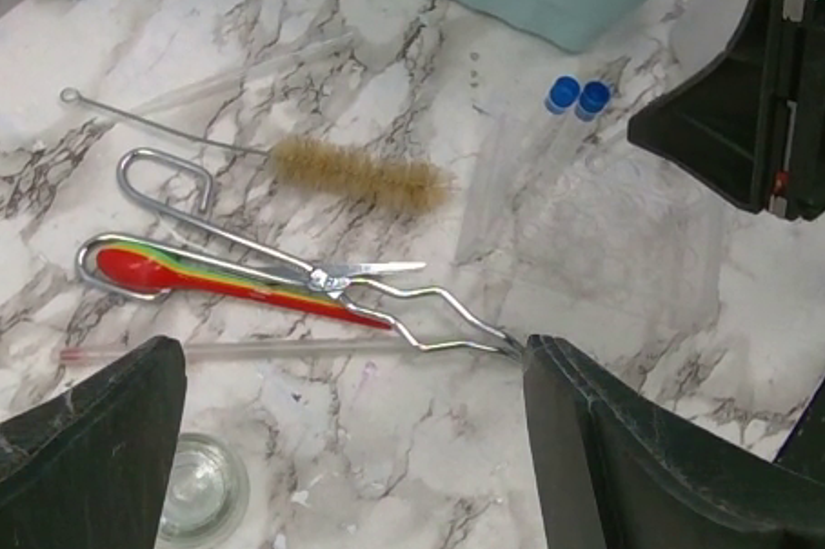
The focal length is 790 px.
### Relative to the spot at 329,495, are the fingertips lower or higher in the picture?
higher

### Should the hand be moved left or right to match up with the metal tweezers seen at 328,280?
left

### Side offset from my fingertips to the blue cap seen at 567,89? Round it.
9 centimetres right

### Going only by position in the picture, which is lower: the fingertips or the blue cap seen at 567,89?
the fingertips

